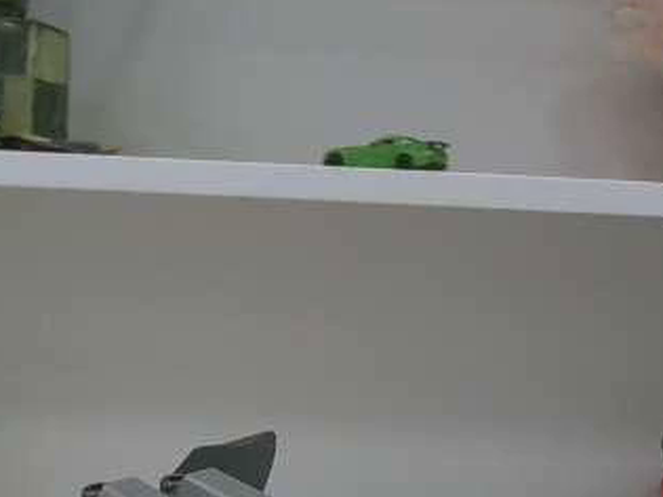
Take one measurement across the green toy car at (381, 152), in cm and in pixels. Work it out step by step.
Real span ≈ 7.8 cm
Endpoints: (327, 152), (447, 152)
Span in the image = 447 - 327 = 120 px
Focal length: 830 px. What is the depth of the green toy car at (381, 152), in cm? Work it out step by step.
Distance = focal length · real span / span in the image = 830 · 7.8 / 120 = 54.0 cm
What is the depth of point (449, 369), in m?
0.687
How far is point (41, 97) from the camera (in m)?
0.538
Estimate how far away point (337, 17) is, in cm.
66.2
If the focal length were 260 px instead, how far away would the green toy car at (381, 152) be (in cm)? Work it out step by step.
Distance = focal length · real span / span in the image = 260 · 7.8 / 120 = 16.9 cm
